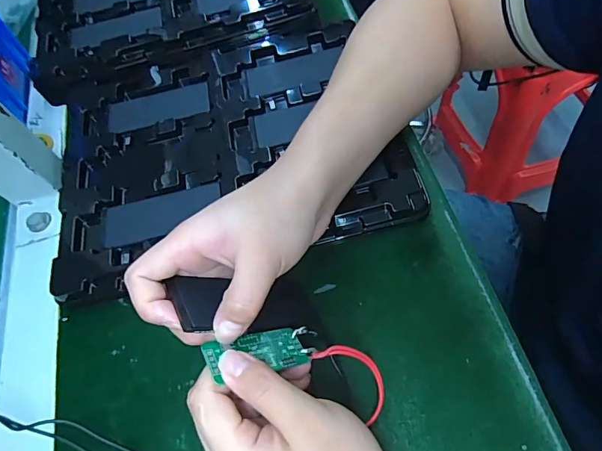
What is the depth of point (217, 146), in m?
0.340
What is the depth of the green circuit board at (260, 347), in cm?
22.5
